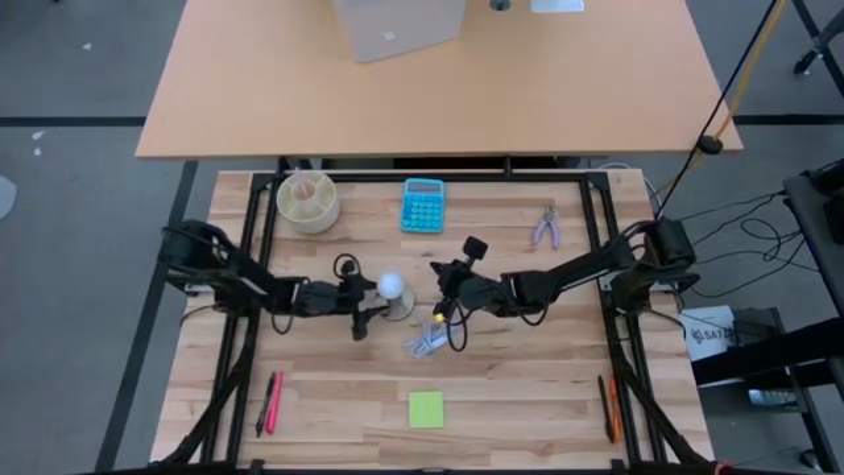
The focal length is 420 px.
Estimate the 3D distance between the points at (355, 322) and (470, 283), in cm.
30.0
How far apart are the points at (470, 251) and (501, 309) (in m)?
0.135
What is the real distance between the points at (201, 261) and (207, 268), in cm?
4.8
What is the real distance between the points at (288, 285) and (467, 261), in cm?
38.3
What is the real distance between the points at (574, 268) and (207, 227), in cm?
63.4
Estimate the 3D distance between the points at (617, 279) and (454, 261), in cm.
35.7
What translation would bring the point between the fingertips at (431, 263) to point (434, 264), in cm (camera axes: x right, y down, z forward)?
0.6, 0.2, -1.5
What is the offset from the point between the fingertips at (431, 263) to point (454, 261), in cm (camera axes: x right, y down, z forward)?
4.6, -0.7, -6.3
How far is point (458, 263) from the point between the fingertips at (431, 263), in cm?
8.2
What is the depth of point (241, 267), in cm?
73.0
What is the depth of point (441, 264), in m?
0.920
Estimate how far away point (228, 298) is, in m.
0.885
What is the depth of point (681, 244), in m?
0.663
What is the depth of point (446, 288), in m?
0.817
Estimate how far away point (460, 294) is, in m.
0.846
